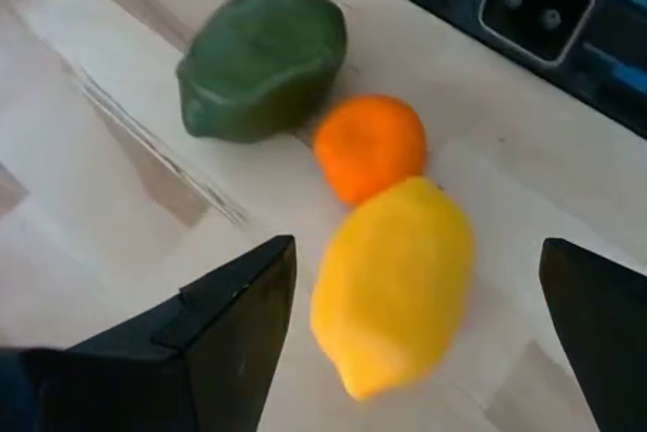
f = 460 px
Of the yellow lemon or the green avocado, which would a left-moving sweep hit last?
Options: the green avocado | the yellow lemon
the green avocado
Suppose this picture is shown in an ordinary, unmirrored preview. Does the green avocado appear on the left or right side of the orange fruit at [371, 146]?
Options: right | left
left
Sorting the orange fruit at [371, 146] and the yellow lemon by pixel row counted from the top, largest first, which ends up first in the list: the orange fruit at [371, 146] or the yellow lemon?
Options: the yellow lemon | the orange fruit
the yellow lemon
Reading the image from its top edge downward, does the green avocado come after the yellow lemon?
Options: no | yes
no
